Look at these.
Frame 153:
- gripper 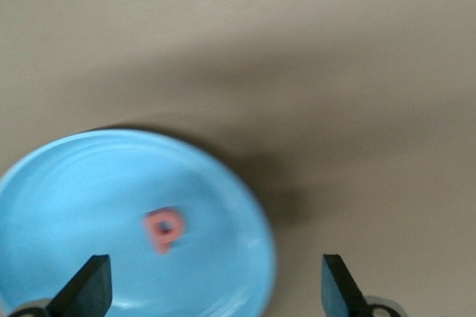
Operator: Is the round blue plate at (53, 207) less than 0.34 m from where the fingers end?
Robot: yes
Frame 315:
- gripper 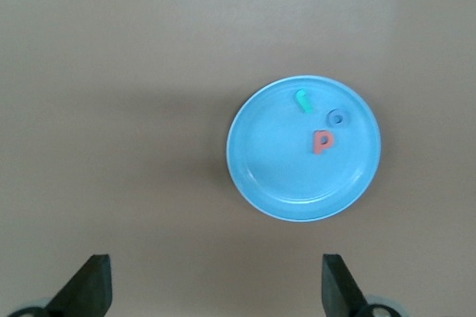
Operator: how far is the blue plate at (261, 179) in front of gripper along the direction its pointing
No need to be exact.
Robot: 0.33 m
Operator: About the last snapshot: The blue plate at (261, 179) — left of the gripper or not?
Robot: no
